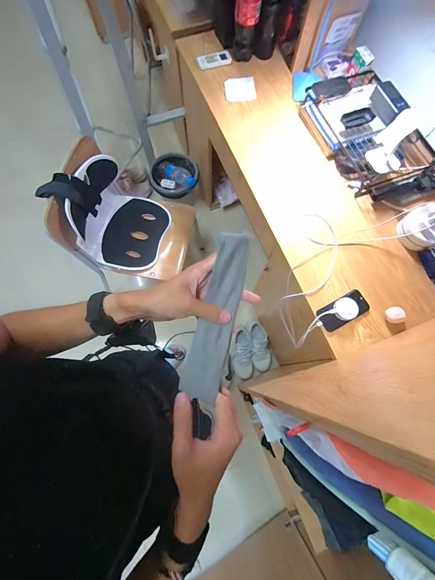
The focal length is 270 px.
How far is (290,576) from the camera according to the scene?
89.4 cm

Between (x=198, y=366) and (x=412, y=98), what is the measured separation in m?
1.140

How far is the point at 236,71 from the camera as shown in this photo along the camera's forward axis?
3.312 ft

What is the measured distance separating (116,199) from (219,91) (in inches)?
22.88

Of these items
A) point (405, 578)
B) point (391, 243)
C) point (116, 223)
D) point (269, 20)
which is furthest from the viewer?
point (116, 223)

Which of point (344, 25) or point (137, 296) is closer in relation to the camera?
point (137, 296)

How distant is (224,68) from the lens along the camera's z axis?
3.254ft

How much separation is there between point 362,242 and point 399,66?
61.4 cm

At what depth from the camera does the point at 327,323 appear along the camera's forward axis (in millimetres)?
742

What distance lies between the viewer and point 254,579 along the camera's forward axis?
962mm

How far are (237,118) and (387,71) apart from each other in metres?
0.518

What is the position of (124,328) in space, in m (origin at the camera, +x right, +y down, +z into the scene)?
(-0.138, 0.057, 0.403)

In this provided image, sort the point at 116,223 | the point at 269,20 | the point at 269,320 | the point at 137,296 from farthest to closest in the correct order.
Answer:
the point at 269,320, the point at 116,223, the point at 269,20, the point at 137,296

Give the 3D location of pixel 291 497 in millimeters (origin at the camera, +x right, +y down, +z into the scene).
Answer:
(307, 863, 1124)

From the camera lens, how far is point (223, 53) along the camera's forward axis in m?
0.962

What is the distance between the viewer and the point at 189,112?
4.375 feet

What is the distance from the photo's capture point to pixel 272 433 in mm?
883

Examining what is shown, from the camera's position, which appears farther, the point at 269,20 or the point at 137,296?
the point at 269,20

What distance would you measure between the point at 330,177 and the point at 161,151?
1018 mm

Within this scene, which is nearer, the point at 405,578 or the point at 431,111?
the point at 405,578

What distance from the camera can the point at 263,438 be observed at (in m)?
1.221

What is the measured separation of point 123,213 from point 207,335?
3.320ft

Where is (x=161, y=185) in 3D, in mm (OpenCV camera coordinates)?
(-284, -533, 1381)
